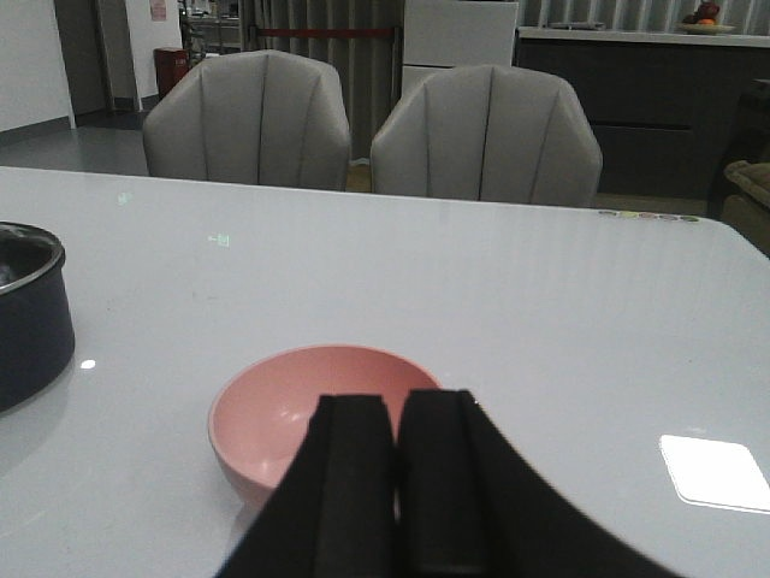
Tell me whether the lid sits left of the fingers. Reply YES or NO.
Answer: YES
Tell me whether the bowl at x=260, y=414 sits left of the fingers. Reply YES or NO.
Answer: YES
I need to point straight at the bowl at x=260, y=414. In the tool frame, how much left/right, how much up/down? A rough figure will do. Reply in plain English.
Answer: In the gripper's frame, pointing the fingers straight at the bowl at x=260, y=414 calls for a shift of 8cm to the left and 14cm down.
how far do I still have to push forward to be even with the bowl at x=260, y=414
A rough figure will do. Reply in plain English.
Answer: Only counting the approach direction, the bowl at x=260, y=414 is forward of the fingertip plane by 22cm.
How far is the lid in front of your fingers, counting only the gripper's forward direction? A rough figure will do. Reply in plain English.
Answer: Along the tool axis, the lid sits beyond the tool tip by 33cm.
